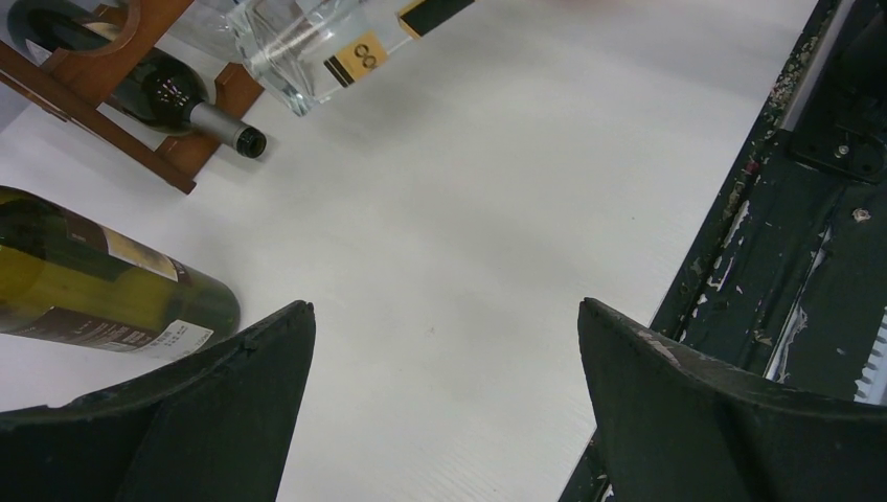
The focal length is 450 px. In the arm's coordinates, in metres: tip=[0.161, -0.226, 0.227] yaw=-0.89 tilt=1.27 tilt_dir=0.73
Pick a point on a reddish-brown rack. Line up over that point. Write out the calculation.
Reddish-brown rack: pixel (69, 86)
Going straight down, the gripper lands at: (492, 380)
Gap right in the picture ≈ -0.287 m
Gap up in the picture ≈ 0.198 m
Picture right, in the arm's axes = (cos(yaw), sin(yaw)) = (cos(-0.89), sin(-0.89)) = (0.629, -0.777)
Picture up, in the arm's axes = (-sin(yaw), cos(yaw)) = (0.777, 0.629)
Move = gap right × picture right + gap up × picture up = -0.287 × (0.629, -0.777) + 0.198 × (0.777, 0.629) = (-0.027, 0.348) m
Goal = tip + move = (0.161, -0.226) + (-0.027, 0.348) = (0.134, 0.122) m
Length of the move = √((-0.027)² + 0.348²) = 0.349 m
Lined up before moving (within 0.02 m)? 0.349 ≥ 0.02, so no
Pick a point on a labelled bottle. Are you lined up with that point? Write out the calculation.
Labelled bottle: pixel (312, 42)
Going straight down, the gripper lands at: (492, 380)
Gap right in the picture ≈ -0.093 m
Gap up in the picture ≈ 0.191 m
Picture right, in the arm's axes = (cos(yaw), sin(yaw)) = (cos(-0.89), sin(-0.89)) = (0.629, -0.777)
Picture up, in the arm's axes = (-sin(yaw), cos(yaw)) = (0.777, 0.629)
Move = gap right × picture right + gap up × picture up = -0.093 × (0.629, -0.777) + 0.191 × (0.777, 0.629) = (0.090, 0.192) m
Goal = tip + move = (0.161, -0.226) + (0.090, 0.192) = (0.251, -0.034) m
Length of the move = √(0.090² + 0.192²) = 0.212 m
Lined up (within 0.02 m)? 0.212 ≥ 0.02, so no
